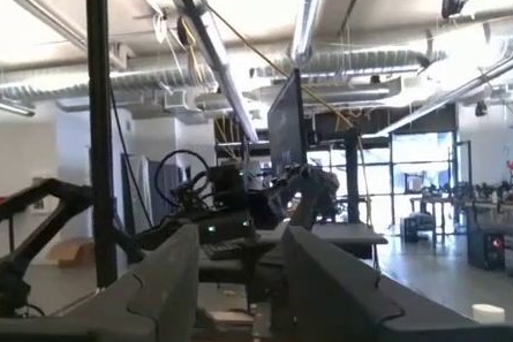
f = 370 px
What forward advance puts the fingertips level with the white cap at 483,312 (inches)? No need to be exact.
10 in along the approach axis.

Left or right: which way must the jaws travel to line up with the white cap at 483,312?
The answer is right.

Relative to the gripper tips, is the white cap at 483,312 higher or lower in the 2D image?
In the 2D image, the white cap at 483,312 appears lower than the gripper tips.

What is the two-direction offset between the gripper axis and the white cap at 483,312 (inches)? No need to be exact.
You'd move 11 in to the right and 8 in down.

